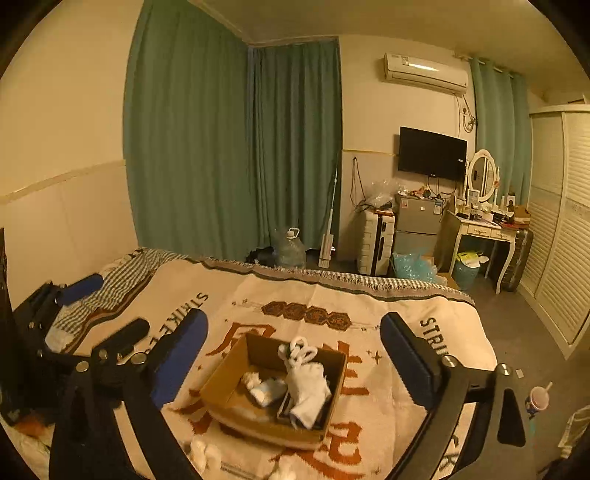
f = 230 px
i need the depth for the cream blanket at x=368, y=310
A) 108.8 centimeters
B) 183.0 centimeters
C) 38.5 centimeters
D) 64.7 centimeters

D

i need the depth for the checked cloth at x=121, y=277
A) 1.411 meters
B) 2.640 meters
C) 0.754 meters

C

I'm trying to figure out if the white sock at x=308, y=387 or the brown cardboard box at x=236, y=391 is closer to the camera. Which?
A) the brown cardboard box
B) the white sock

B

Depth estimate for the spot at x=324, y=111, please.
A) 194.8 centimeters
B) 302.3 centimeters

A

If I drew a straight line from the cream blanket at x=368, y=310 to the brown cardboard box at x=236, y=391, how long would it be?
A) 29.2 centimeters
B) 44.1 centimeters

B

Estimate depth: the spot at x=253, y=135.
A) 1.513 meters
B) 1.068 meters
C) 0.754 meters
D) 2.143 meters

D

